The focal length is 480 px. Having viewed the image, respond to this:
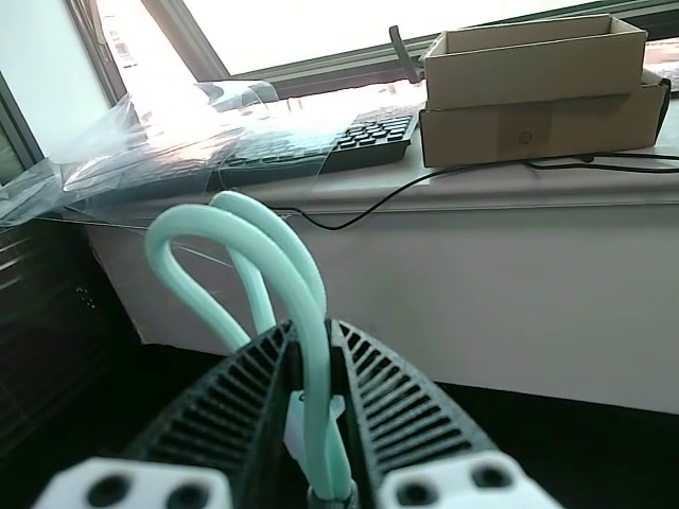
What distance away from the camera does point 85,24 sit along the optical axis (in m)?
0.63

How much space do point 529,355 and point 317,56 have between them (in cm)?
57.8

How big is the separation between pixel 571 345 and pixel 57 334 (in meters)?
0.63

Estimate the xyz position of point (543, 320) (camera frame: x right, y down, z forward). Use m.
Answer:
(0.193, 0.068, 0.450)

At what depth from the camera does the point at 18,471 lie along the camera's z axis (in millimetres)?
600

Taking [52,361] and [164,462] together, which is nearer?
[164,462]

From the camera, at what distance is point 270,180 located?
47.7 centimetres

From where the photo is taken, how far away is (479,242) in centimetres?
42.6

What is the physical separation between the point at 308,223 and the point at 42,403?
458 mm

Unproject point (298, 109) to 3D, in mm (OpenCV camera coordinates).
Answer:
(-48, -175, 610)

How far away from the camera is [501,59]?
13.70 inches

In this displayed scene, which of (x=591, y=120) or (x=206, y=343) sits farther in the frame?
(x=206, y=343)

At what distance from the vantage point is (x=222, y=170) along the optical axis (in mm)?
480

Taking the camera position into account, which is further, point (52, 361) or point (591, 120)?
point (52, 361)

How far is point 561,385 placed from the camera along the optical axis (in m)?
0.48

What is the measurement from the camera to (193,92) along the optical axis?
0.65 metres

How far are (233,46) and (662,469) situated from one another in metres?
0.82

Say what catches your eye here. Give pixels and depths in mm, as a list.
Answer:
- cardboard box [522, 139]: 378 mm
